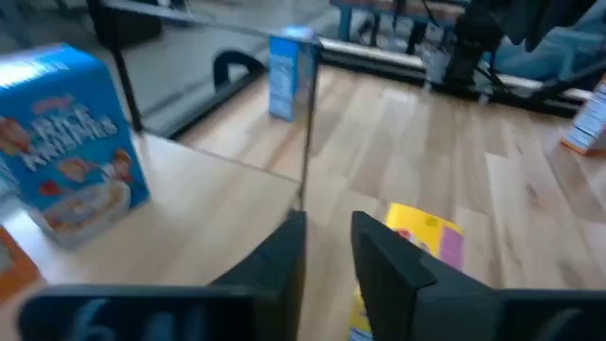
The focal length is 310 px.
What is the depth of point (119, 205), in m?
0.245
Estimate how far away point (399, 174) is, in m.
0.402
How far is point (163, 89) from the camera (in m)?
2.497
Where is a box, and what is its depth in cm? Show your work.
Pixel: (70, 170)
Edges: (34, 49), (90, 237)
Span in pixels = √((90 - 34)² + (237 - 49)²) = 196 px
Real span ≈ 13.3 cm
Distance = focal length × real span / span in pixels = 310 × 13.3 / 196 = 21.0 cm
